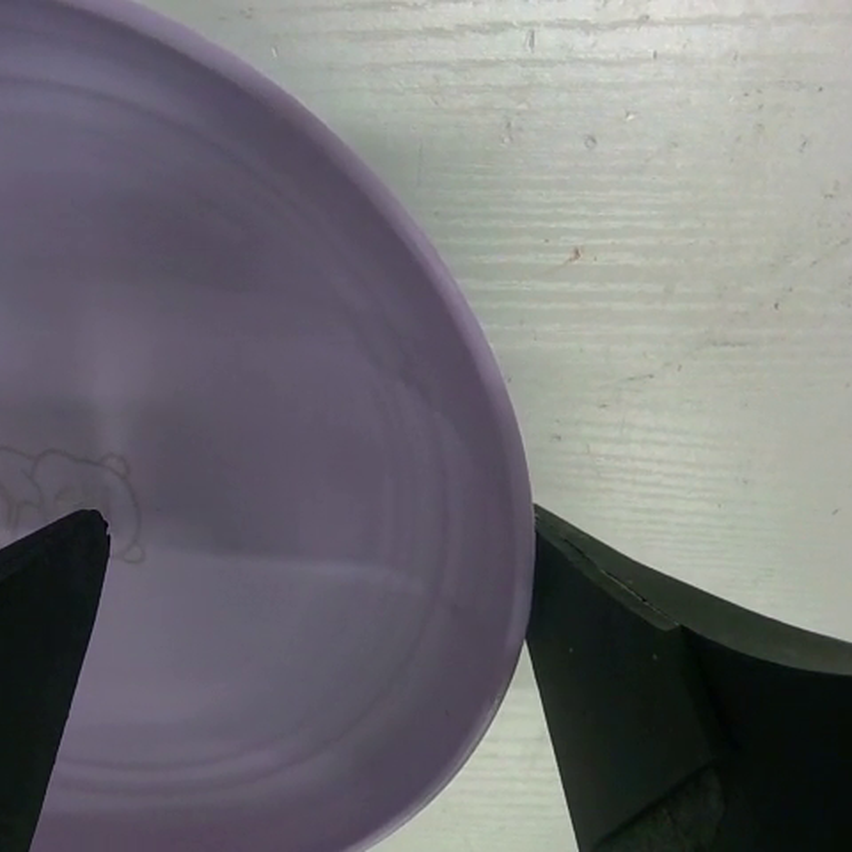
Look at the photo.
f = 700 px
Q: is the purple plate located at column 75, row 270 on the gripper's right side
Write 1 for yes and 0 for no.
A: 0
